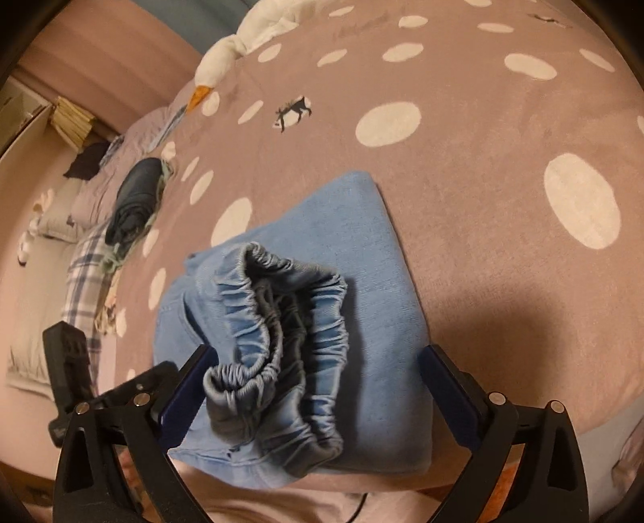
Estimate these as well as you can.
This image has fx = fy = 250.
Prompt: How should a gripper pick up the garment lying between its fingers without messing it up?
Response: Grip gently, supporting the folded layers together.

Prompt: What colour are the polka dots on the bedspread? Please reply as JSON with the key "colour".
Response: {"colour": "cream"}

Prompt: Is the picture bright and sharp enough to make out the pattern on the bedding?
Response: Yes, the light is adequate and the bedding's pattern shows clearly.

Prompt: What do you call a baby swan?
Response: A cygnet.

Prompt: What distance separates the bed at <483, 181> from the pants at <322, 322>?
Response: 135mm

